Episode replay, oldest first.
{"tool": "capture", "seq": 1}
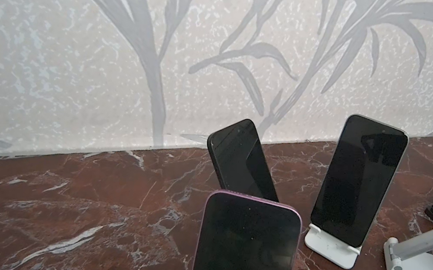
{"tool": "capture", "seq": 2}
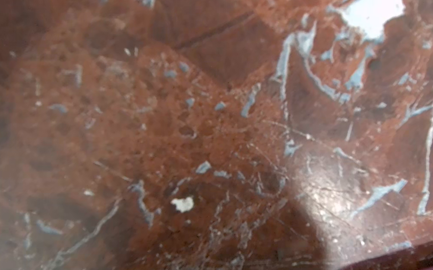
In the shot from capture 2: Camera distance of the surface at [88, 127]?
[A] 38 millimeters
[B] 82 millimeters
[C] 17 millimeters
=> [B] 82 millimeters
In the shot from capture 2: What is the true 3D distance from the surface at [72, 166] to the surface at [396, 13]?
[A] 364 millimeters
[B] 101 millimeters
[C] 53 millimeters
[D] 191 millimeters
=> [B] 101 millimeters
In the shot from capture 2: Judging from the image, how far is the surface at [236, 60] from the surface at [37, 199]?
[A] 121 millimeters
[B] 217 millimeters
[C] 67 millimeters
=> [C] 67 millimeters
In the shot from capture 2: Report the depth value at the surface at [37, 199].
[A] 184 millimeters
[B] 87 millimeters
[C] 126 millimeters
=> [B] 87 millimeters
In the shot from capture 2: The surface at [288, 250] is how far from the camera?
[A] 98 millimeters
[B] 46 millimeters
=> [A] 98 millimeters
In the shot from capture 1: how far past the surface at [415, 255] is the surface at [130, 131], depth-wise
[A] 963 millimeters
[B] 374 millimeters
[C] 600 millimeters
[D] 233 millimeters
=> [D] 233 millimeters
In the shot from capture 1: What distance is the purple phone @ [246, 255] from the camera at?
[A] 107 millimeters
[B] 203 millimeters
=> [B] 203 millimeters
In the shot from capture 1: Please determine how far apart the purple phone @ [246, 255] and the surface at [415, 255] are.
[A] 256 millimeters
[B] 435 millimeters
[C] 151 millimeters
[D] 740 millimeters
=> [A] 256 millimeters
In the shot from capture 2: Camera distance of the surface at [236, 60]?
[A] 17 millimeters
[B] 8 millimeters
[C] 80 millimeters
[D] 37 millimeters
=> [C] 80 millimeters
